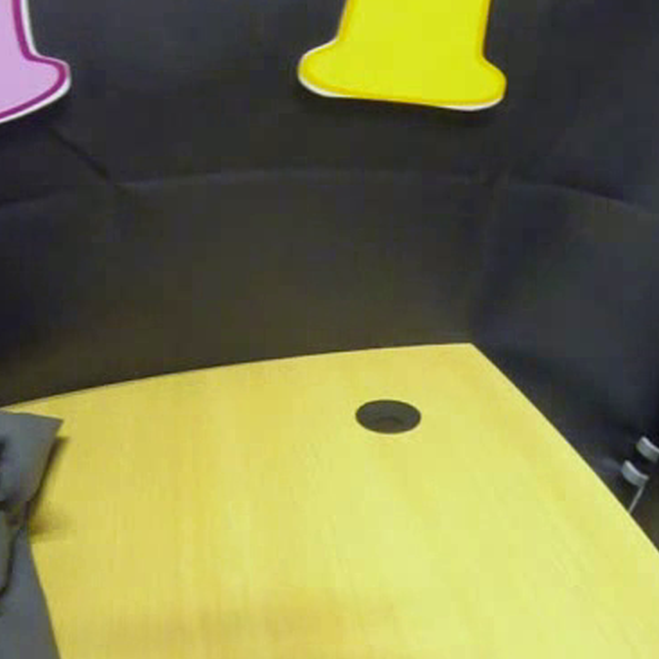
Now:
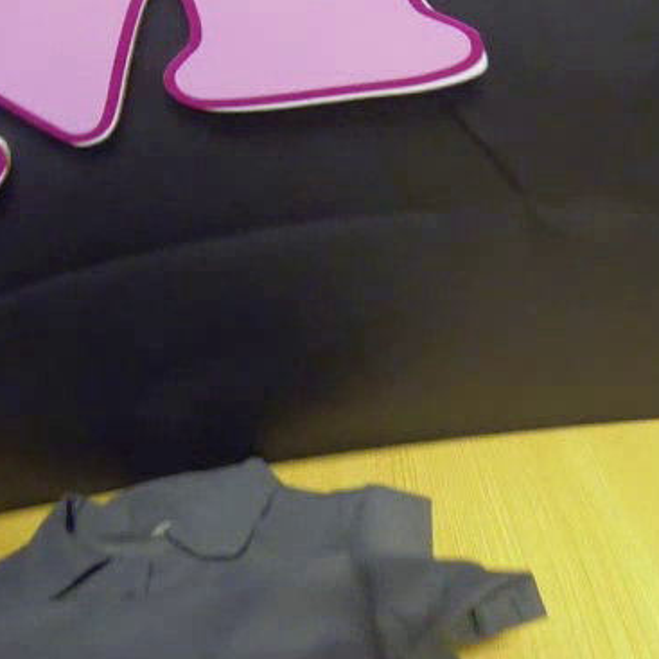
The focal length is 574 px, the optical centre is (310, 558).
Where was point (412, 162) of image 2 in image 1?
[22, 165]
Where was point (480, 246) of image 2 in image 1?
[82, 220]
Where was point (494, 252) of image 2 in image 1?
[95, 222]
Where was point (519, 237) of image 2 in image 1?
[112, 208]
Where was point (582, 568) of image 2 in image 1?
[177, 468]
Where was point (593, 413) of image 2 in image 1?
[228, 352]
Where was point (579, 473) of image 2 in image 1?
[206, 401]
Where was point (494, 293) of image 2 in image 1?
[102, 255]
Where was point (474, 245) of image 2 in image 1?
[77, 219]
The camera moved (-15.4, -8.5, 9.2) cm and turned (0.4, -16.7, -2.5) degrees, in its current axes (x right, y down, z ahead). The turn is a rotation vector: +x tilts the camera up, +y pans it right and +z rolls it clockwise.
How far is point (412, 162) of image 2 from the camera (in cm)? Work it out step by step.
In image 1: (22, 165)
Lens distortion: too large to triangulate
Depth ≈ 22.8 cm
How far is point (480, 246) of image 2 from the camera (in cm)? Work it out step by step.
In image 1: (82, 220)
Lens distortion: too large to triangulate
Depth ≈ 28.1 cm
